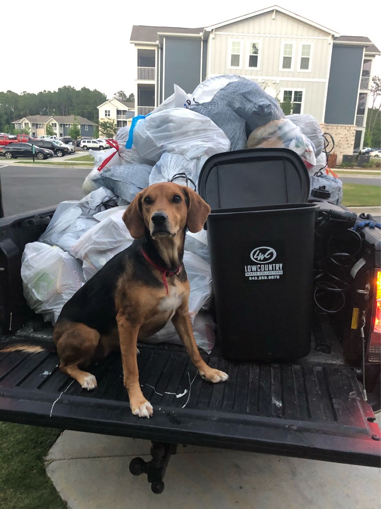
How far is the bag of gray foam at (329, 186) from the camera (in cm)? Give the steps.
Edge pixels: (310, 189), (342, 189)
Actual size ≈ 30.2 cm
Size in the image = 342 - 310 = 32 px
Focal length ≈ 410 px
Depth = focal length * actual size / size in the image = 410 * 30.2 / 32 = 386.9 cm
